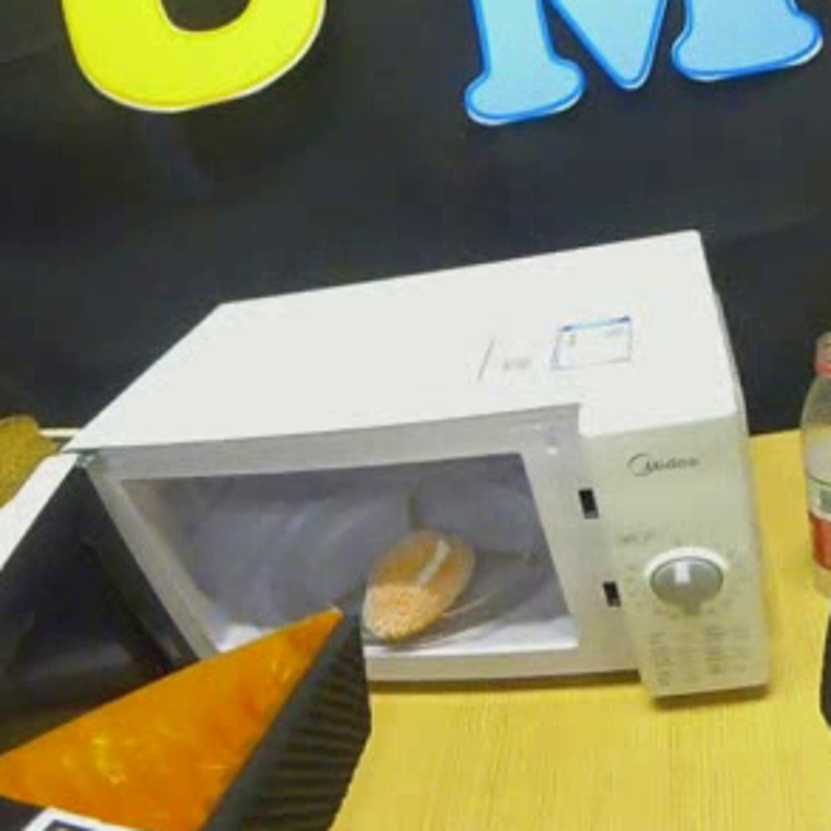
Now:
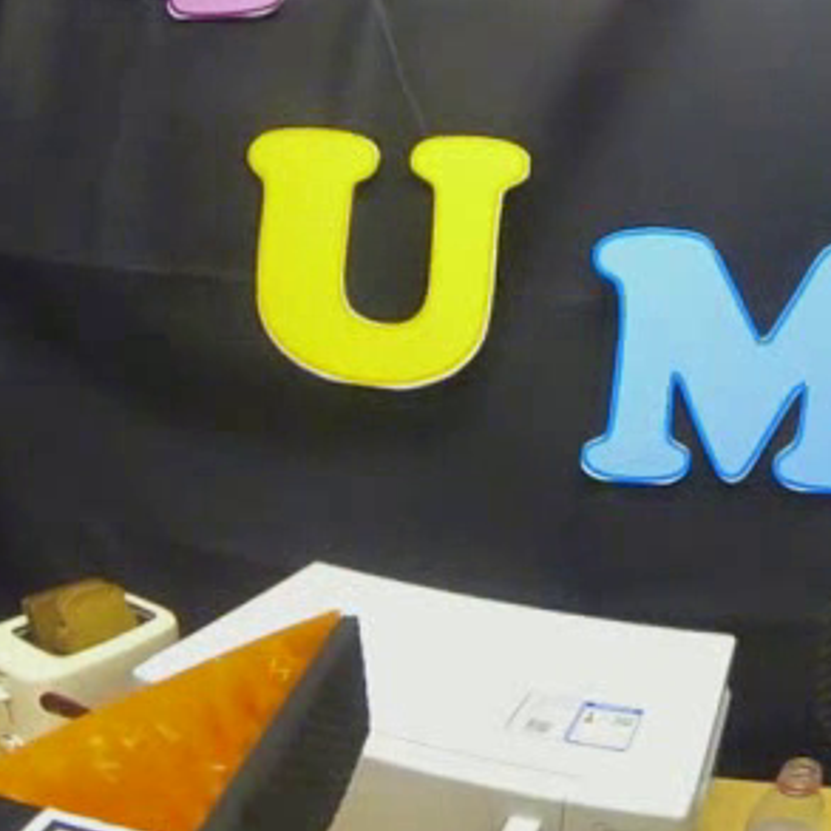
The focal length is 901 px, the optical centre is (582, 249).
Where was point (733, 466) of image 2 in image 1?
[630, 70]
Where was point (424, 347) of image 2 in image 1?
[264, 39]
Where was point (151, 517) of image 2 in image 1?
[38, 339]
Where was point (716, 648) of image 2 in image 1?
[683, 247]
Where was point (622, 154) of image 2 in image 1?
out of view
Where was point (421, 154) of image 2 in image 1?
out of view
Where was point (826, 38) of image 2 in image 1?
out of view
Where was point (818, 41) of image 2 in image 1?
out of view
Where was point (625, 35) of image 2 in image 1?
out of view
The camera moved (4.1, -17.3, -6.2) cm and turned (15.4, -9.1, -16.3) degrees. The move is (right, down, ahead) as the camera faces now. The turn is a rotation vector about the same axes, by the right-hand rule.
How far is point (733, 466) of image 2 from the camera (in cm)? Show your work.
Match in image 1: (630, 70)
Lens distortion: too large to triangulate
Estimated depth ≈ 85.9 cm
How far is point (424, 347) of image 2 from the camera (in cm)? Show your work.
Match in image 1: (264, 39)
Lens distortion: too large to triangulate
Estimated depth ≈ 93.7 cm
